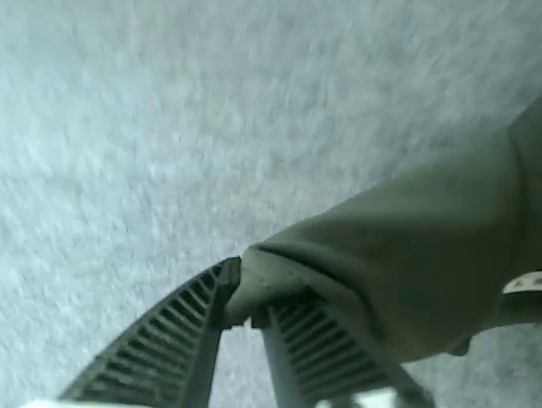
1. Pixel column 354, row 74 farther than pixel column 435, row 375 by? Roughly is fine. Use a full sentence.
The distance from the camera to pixel column 354, row 74 minus the distance to pixel column 435, row 375 comes out to 38 mm.
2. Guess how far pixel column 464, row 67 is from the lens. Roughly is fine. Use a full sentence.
In camera coordinates, pixel column 464, row 67 has a depth of 271 mm.
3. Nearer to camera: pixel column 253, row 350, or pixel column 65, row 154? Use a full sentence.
Comparing pixel column 253, row 350 with pixel column 65, row 154, the nearer to the camera is pixel column 253, row 350.
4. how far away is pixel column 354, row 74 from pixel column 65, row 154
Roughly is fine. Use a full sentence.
The straight-line distance between pixel column 65, row 154 and pixel column 354, row 74 is 227 mm.
